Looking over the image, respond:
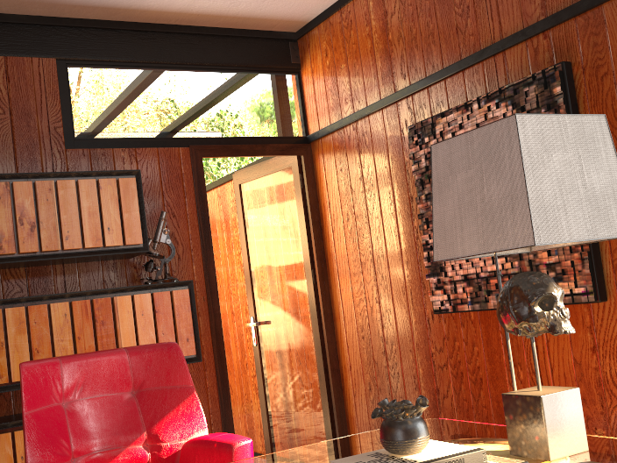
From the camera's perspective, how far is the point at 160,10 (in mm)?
3910

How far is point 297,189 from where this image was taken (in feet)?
14.8

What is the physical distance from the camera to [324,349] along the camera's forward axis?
4.41 meters

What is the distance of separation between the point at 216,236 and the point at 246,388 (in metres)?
1.13

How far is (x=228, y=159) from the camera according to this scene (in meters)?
13.0

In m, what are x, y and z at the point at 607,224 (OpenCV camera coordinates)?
(0.63, -0.01, 1.68)

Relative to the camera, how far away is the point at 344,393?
4.33 m

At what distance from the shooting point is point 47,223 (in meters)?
3.36

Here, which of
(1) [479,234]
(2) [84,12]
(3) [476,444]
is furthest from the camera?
(2) [84,12]

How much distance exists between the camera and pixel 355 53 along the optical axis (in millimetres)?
4038

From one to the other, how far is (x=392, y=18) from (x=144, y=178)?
1457mm

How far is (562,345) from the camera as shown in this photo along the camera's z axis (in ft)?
9.82

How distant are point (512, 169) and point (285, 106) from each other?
2.95 m

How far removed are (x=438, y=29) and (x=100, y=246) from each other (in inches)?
70.5

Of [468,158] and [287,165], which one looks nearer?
[468,158]

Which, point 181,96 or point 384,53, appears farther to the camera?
point 181,96

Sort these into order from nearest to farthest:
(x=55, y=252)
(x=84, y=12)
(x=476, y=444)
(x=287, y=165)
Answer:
(x=476, y=444)
(x=55, y=252)
(x=84, y=12)
(x=287, y=165)

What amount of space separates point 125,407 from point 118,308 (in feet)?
2.87

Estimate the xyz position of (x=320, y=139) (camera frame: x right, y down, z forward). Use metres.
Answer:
(0.06, -0.51, 4.38)

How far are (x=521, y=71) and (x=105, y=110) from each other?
2037 millimetres

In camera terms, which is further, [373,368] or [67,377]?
[373,368]

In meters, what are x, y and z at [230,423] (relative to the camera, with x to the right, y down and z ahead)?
(-0.41, 0.99, 3.98)

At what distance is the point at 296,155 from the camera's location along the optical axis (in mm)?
4424
